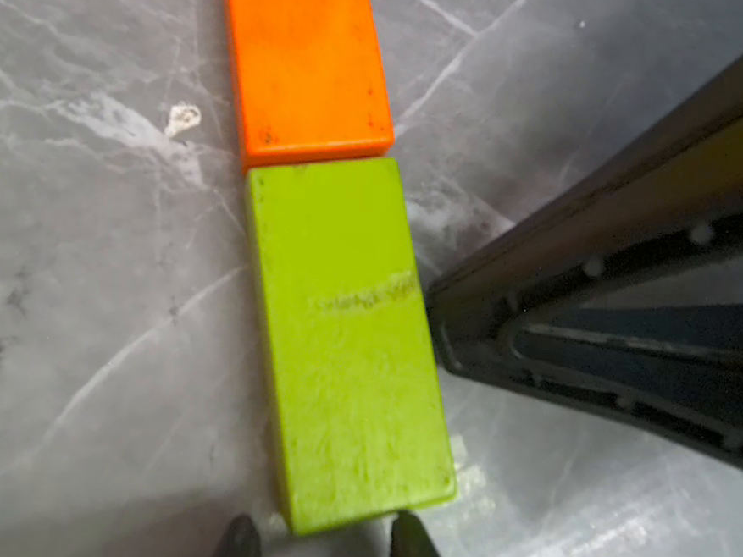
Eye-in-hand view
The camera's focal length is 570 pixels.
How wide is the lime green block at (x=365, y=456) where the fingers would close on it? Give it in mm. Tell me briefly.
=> The lime green block at (x=365, y=456) is approximately 28 millimetres in width.
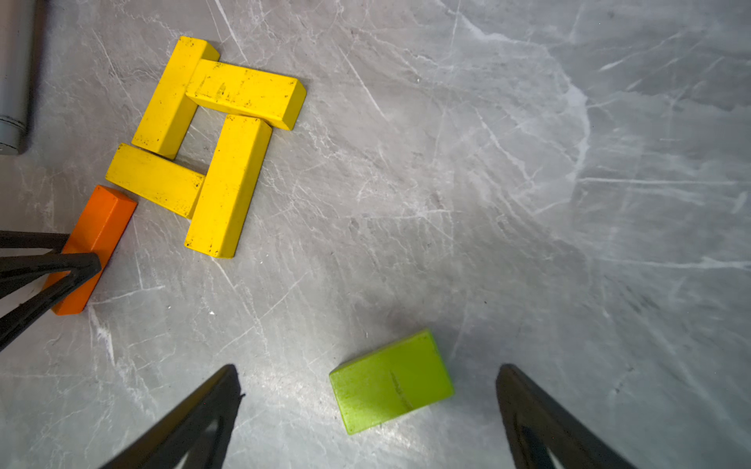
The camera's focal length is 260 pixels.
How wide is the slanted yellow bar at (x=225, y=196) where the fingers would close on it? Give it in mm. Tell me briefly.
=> The slanted yellow bar at (x=225, y=196) is approximately 33 millimetres in width.
